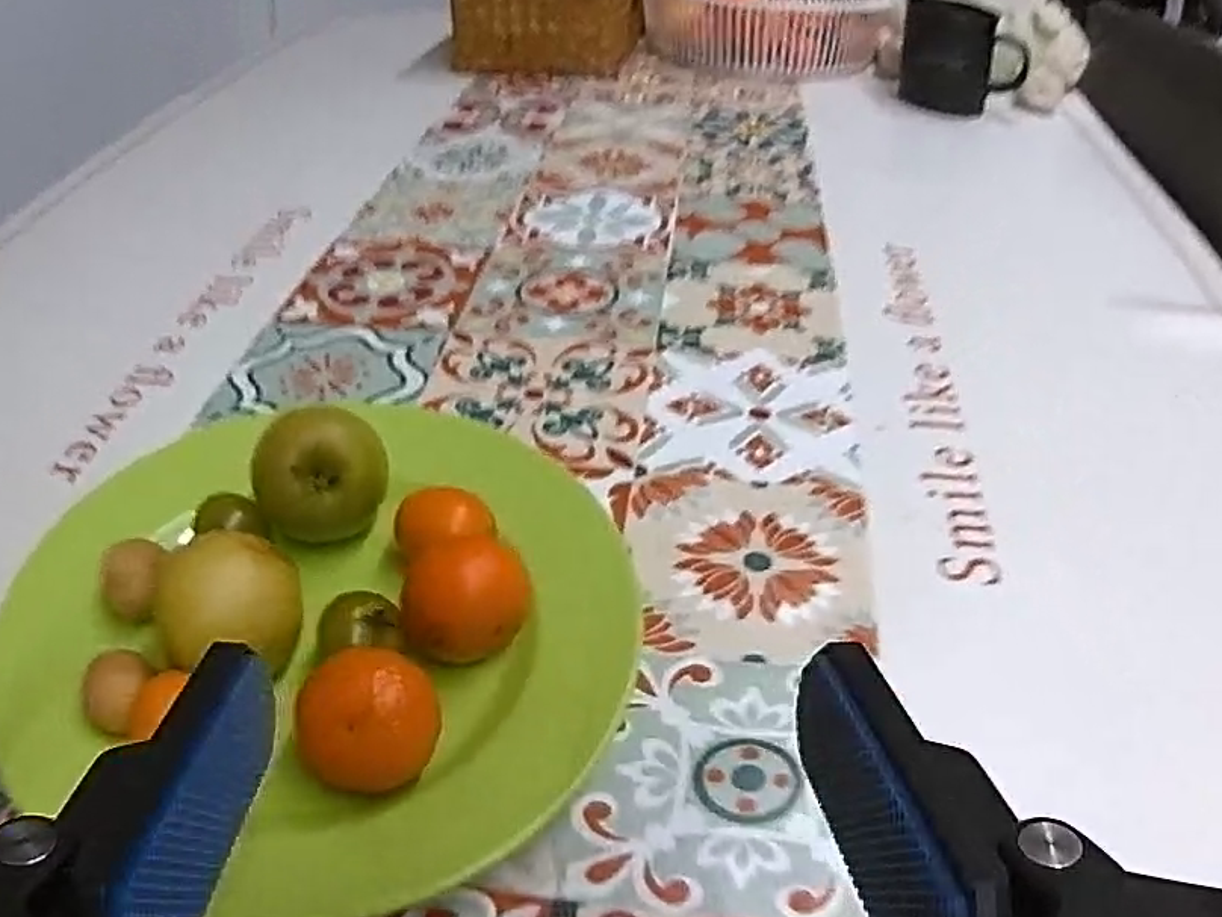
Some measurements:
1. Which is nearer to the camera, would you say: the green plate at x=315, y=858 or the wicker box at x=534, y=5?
the green plate
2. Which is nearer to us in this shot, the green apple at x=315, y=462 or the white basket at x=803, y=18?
the green apple
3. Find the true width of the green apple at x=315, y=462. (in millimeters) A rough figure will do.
~48 mm
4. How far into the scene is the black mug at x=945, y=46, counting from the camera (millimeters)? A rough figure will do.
~700 mm
